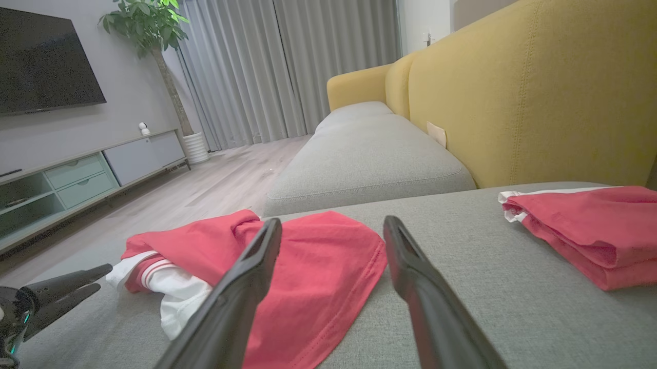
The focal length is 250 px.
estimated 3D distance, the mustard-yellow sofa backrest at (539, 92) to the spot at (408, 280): 0.6 m.
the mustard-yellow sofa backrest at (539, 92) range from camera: 0.4 m.
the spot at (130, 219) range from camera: 1.8 m.
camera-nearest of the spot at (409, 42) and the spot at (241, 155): The spot at (409, 42).
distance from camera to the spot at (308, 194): 0.6 m.
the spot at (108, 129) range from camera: 2.4 m.
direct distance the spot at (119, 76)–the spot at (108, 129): 0.6 m.
